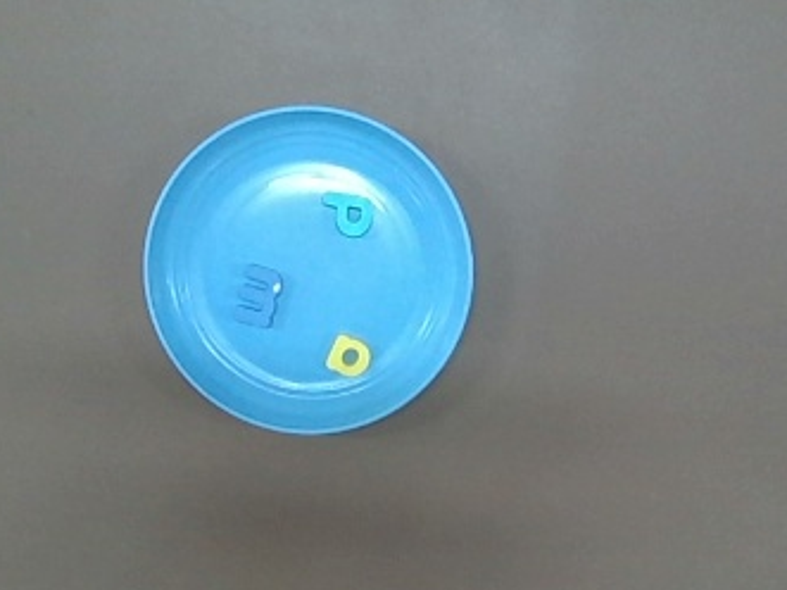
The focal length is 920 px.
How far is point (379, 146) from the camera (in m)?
0.551
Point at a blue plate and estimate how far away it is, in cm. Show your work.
Position in the image: (310, 243)
Edge pixels: (146, 270), (471, 270)
Apparent span = 471 - 146 = 325 px
Real span ≈ 19.6 cm
Distance = focal length × real span / apparent span = 920 × 19.6 / 325 = 55.5 cm
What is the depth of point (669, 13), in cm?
55.4
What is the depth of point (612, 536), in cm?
61.4
